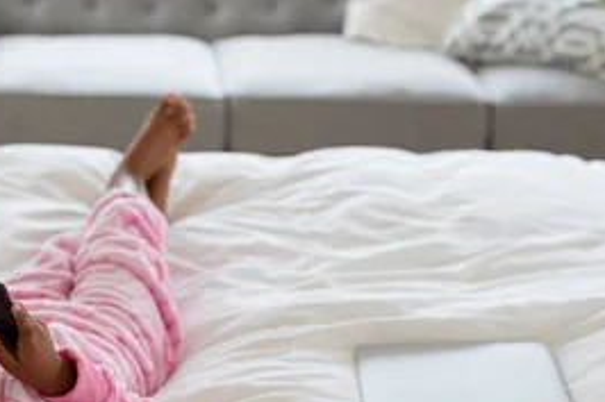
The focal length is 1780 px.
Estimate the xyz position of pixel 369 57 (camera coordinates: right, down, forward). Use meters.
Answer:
(0.16, -0.33, 4.18)

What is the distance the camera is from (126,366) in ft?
6.84

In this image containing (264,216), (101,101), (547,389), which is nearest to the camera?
(547,389)

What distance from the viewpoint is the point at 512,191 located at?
2632mm

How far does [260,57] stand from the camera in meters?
4.16

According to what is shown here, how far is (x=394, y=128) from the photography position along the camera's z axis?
3951 mm

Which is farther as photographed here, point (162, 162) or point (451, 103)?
point (451, 103)

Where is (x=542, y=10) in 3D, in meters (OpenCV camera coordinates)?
(0.55, -0.44, 4.16)

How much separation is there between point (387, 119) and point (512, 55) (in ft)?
1.37

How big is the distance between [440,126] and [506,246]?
152 centimetres

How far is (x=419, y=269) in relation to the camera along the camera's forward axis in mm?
2400

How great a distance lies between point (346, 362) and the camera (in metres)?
2.13

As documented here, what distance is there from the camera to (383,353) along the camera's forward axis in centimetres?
214

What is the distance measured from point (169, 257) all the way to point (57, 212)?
226 millimetres

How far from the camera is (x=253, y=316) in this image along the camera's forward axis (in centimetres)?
222

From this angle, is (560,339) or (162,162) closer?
(560,339)

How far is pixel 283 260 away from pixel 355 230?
0.13 meters

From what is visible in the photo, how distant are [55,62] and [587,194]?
1.74 meters

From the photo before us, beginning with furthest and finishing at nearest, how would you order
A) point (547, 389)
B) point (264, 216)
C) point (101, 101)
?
point (101, 101)
point (264, 216)
point (547, 389)

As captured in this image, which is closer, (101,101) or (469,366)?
(469,366)

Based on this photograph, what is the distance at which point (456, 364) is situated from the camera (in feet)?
6.92

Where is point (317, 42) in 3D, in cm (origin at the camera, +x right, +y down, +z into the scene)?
(4, -39, 435)

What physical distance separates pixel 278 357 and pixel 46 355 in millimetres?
333
